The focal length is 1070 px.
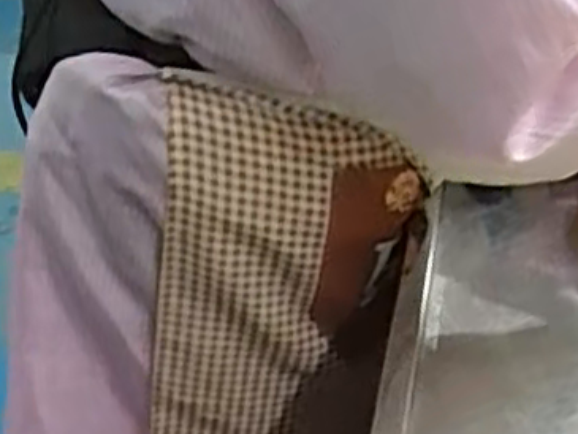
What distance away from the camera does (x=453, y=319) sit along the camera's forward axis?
2.842 ft

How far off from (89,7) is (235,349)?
0.909 ft

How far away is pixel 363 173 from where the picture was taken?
2.438 feet

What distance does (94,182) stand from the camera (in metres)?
0.756

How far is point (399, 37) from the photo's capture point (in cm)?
65.5

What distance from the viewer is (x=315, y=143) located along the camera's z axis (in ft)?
2.387

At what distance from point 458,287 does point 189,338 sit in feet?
0.716

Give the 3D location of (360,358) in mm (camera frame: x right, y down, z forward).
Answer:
(57, 113, 859)

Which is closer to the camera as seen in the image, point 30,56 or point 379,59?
point 379,59

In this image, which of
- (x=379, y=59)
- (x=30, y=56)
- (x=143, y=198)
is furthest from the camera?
(x=30, y=56)

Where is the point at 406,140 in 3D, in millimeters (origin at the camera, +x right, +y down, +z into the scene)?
(81, -53, 743)

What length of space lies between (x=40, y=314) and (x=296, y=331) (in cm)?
20.3

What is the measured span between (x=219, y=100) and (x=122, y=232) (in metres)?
0.129

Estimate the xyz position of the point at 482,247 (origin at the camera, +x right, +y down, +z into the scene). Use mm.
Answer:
(153, 24, 845)

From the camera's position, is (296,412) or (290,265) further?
(296,412)

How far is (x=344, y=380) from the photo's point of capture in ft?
2.868

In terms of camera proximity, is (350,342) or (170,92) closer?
(170,92)

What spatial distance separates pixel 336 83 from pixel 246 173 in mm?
90

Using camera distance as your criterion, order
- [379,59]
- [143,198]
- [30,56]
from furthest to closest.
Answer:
[30,56] > [143,198] > [379,59]

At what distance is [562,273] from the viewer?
2.794 ft

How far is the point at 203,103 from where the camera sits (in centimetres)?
71.6

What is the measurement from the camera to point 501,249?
85.0 centimetres

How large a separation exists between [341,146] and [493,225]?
0.174 meters
